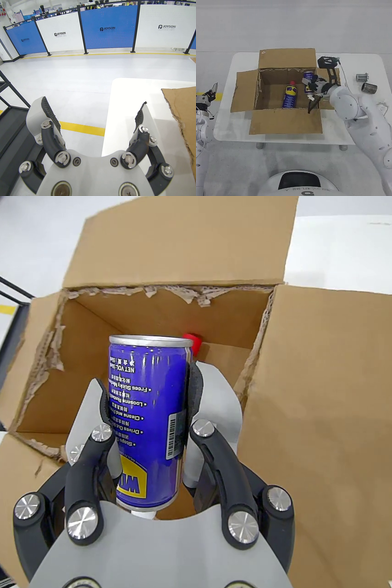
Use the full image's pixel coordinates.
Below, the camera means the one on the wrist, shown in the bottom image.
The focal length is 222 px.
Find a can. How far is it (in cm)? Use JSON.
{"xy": [148, 419], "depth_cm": 10.2}
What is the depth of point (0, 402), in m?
0.366
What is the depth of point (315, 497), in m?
0.141
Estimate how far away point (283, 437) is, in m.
0.157
